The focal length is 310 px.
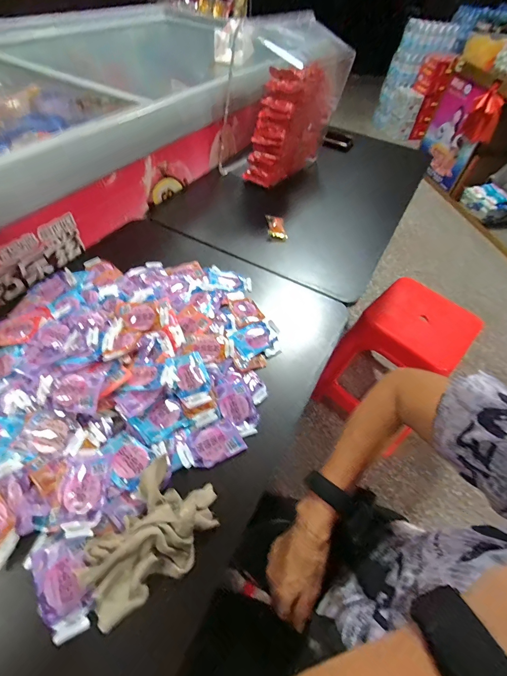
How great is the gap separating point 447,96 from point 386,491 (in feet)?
7.048

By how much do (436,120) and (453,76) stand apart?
50.1 cm

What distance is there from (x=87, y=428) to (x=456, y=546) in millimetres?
387

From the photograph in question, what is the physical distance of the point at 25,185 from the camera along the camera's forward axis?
0.460m

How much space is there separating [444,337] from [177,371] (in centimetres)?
79.1

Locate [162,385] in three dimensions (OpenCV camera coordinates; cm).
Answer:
(-11.4, 5.9, 39.1)

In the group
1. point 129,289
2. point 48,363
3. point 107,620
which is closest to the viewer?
point 107,620

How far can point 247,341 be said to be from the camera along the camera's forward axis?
483 millimetres

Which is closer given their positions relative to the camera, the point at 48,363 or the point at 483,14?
the point at 48,363

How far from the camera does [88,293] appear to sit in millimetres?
502

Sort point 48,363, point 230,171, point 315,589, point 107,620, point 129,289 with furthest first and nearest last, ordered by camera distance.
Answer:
point 230,171
point 129,289
point 48,363
point 315,589
point 107,620

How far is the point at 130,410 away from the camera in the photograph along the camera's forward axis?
14.92 inches

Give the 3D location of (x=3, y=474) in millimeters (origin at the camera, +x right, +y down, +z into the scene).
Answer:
(-274, 149, 342)

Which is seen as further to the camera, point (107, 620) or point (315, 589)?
point (315, 589)

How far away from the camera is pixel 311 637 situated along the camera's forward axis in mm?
360

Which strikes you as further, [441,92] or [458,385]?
[441,92]

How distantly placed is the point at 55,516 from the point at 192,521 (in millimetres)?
141

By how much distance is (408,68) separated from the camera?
206.0 cm

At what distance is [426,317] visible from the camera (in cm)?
94.7

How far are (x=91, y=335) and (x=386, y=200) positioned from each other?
2.973 feet

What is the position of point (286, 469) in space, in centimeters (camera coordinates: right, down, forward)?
(11.3, 44.9, 107.0)

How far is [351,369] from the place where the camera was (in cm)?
133.3

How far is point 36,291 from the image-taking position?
1.687 ft
